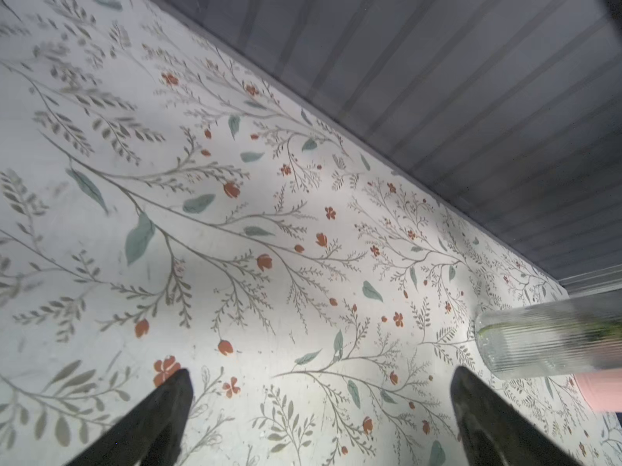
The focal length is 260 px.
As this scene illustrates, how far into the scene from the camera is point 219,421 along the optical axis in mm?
179

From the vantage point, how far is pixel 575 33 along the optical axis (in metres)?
0.290

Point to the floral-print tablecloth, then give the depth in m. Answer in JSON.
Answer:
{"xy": [229, 242], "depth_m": 0.234}

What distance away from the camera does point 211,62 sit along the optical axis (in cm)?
31.0

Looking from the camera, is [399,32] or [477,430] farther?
[399,32]

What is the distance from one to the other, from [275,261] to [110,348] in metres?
0.129

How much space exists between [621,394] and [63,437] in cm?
72.2

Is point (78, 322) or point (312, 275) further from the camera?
point (312, 275)

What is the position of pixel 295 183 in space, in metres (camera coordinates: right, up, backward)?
(-0.017, 0.053, -0.303)

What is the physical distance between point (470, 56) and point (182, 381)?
428mm

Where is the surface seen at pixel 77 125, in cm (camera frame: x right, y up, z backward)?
(-18.0, 7.8, -20.9)

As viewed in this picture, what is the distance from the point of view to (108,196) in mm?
199

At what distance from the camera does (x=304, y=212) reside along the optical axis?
29.2 centimetres

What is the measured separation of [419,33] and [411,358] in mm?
362

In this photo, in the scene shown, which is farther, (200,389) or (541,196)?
(541,196)

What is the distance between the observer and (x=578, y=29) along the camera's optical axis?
11.30 inches

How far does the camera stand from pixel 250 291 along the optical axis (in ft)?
0.740

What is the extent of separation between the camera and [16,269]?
15.9cm
